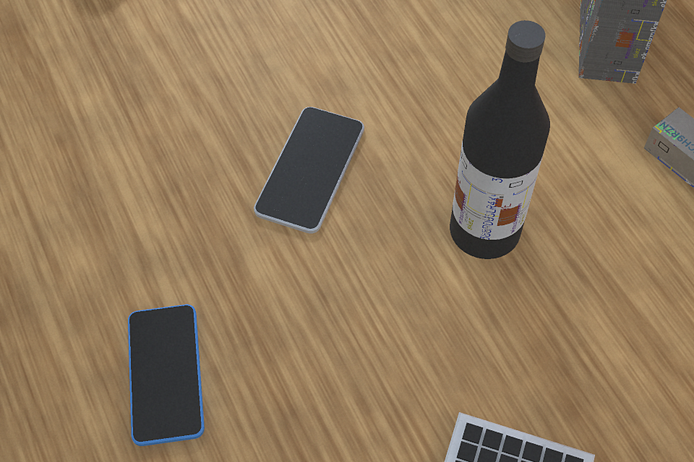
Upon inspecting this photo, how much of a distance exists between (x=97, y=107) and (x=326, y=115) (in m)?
0.267

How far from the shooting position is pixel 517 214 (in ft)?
3.165

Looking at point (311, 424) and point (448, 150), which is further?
point (448, 150)

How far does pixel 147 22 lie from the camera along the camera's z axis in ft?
3.958

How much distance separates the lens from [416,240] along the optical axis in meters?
1.041

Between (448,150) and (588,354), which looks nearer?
(588,354)

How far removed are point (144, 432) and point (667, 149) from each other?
0.625m

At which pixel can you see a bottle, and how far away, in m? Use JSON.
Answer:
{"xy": [502, 151], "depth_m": 0.869}

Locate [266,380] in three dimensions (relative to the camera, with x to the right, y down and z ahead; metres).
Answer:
(-0.079, 0.147, 0.960)

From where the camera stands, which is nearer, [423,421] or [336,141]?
[423,421]

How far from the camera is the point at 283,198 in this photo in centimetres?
106.0

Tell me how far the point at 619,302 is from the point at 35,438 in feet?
1.943

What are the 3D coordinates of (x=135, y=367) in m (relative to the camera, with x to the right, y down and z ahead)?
(-0.207, 0.133, 0.960)

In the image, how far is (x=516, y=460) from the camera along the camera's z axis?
0.899 metres

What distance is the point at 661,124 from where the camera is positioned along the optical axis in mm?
1069

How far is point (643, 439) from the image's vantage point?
0.926 m

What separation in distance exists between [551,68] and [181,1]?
0.462 meters

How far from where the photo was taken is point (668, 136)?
1.060 meters
